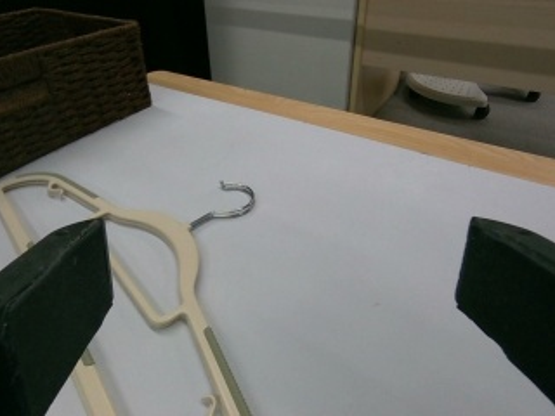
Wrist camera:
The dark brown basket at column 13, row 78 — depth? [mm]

Approx. 386 millimeters.

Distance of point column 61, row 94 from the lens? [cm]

Approx. 43.8 centimeters.

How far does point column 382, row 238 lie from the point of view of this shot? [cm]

Approx. 32.9 centimeters.

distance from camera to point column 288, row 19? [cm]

Approx. 152.0 centimeters.

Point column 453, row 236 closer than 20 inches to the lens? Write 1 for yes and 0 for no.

1

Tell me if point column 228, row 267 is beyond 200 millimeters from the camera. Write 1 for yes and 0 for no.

1

